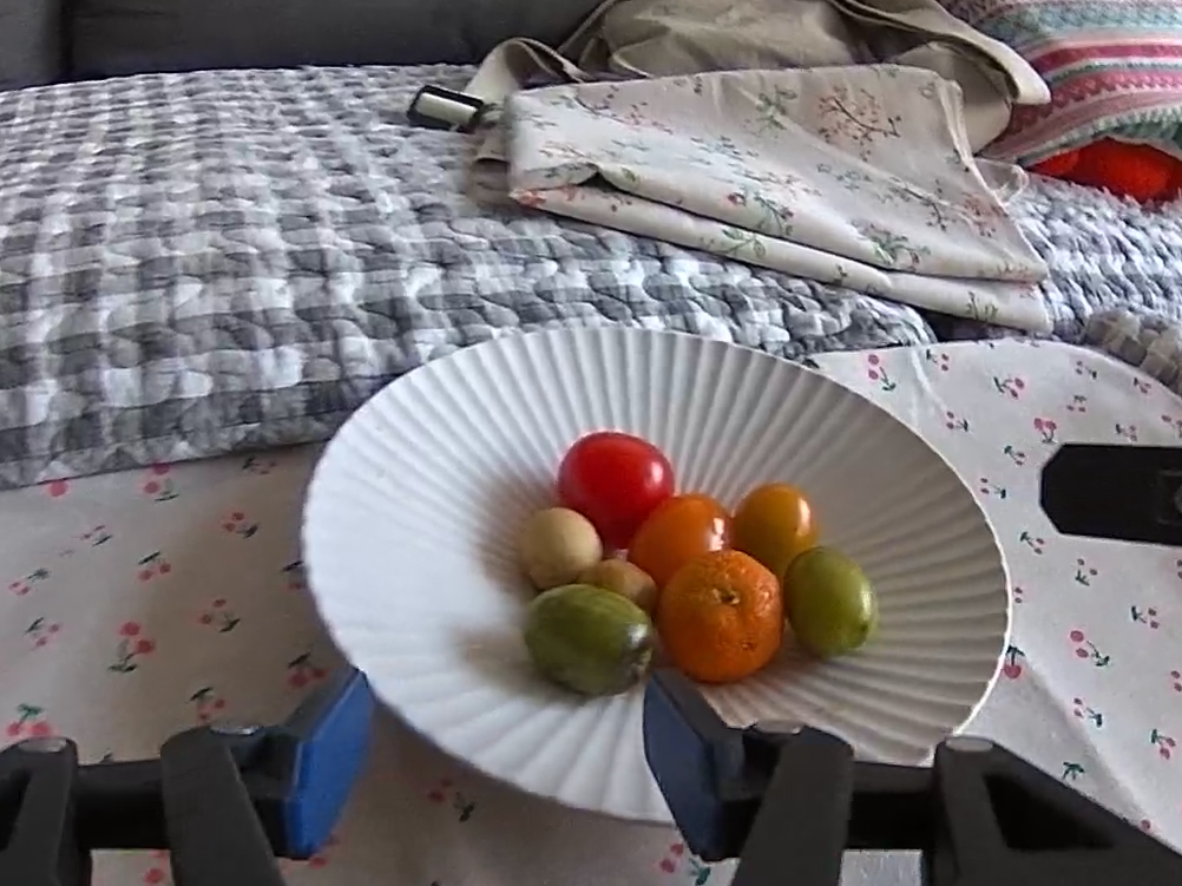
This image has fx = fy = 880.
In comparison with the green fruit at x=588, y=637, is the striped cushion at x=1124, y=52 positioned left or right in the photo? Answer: right
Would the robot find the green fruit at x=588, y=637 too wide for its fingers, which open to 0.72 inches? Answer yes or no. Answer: Yes.
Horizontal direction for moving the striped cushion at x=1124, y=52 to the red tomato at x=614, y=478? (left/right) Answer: left
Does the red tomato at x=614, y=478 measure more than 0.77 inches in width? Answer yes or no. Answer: Yes.
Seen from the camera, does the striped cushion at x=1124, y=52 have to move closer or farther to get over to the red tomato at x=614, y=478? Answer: closer
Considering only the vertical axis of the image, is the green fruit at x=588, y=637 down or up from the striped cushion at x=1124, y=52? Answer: down
